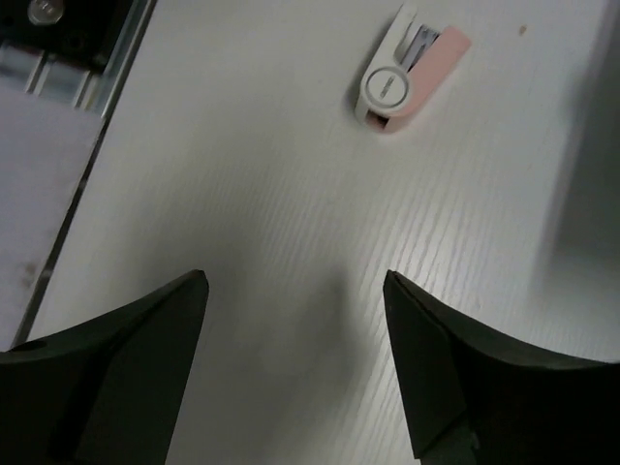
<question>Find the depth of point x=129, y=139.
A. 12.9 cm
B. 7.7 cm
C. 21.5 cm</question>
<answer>C</answer>
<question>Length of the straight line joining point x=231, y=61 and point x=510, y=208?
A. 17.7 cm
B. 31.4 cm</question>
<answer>A</answer>
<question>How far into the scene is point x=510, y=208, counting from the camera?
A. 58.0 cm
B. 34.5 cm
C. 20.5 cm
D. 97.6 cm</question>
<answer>C</answer>
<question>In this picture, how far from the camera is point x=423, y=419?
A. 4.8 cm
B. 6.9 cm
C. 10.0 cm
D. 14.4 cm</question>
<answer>C</answer>
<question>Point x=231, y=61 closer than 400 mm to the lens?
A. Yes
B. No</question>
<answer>A</answer>
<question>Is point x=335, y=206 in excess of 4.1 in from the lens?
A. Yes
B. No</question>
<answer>A</answer>
